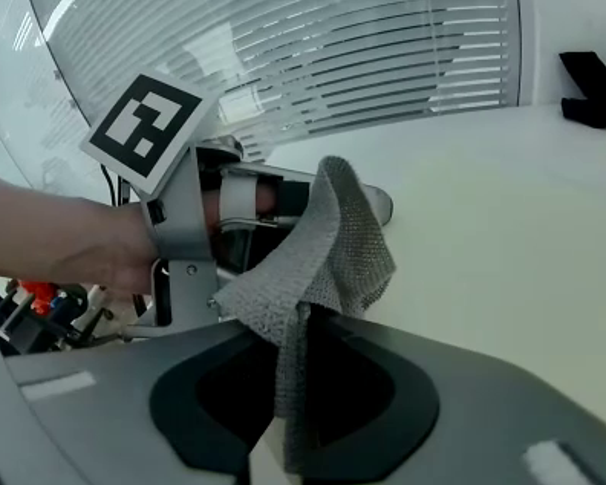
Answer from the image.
whats closer to the camera pixel (x=259, y=40) or pixel (x=338, y=176)
Pixel (x=338, y=176).
Say the depth of pixel (x=342, y=190). Use cm. Round it.
11 cm.
In this picture, how far from the camera is pixel (x=409, y=46) (cm)? Round it.
29 cm.
How far away does pixel (x=469, y=129) sit from the point where this was shot (cm)? Round it.
29 cm.
Could you estimate how far pixel (x=476, y=201) is from the camera (cm)? Round it.
20 cm.
Pixel (x=475, y=234) is how far from the camera (cm)? Round it.
18 cm.
how far pixel (x=259, y=40) from pixel (x=342, y=190)
Use cm. Round it.
42 cm.
